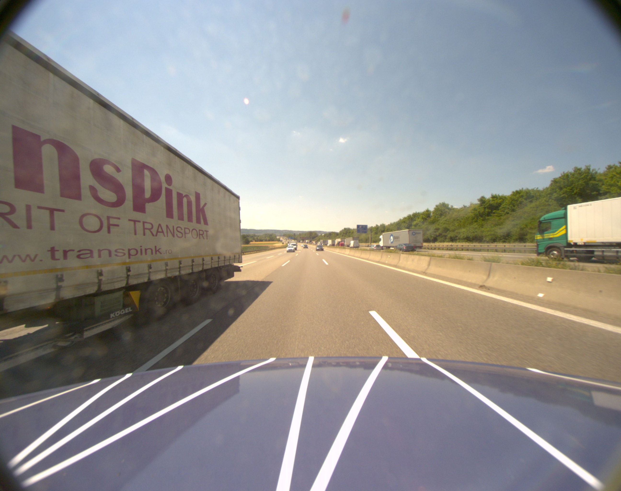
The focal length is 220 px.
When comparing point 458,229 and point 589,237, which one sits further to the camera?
point 458,229

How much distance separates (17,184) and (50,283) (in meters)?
1.19

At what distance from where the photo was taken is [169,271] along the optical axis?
199 inches

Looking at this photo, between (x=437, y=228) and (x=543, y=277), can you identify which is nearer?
(x=543, y=277)

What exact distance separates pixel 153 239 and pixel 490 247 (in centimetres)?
3931

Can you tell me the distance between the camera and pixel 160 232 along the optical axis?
4.84 meters

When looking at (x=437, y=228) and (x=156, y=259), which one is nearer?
(x=156, y=259)

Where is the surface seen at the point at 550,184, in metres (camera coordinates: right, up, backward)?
(42.33, 11.25, -38.65)

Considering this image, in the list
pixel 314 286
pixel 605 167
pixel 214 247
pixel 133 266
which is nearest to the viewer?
pixel 133 266

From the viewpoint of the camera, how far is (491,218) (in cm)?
4776

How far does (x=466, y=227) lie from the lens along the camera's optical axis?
52.5 m

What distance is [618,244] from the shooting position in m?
12.9

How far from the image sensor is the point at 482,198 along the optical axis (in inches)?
1986

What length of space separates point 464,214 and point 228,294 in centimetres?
7042

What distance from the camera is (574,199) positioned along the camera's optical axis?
3477cm

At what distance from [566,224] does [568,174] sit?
33.4 meters

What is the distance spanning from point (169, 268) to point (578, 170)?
57914mm

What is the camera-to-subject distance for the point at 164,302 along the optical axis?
5.07m

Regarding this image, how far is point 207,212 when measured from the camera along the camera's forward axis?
7023 millimetres

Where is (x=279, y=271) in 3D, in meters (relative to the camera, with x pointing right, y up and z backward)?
(-2.12, -1.56, -14.27)

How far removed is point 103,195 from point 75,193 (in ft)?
1.34

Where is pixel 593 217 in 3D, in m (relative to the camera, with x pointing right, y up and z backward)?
(17.93, 1.95, -13.88)

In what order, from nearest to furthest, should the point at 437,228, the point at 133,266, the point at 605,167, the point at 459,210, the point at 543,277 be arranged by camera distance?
the point at 133,266 < the point at 543,277 < the point at 605,167 < the point at 437,228 < the point at 459,210
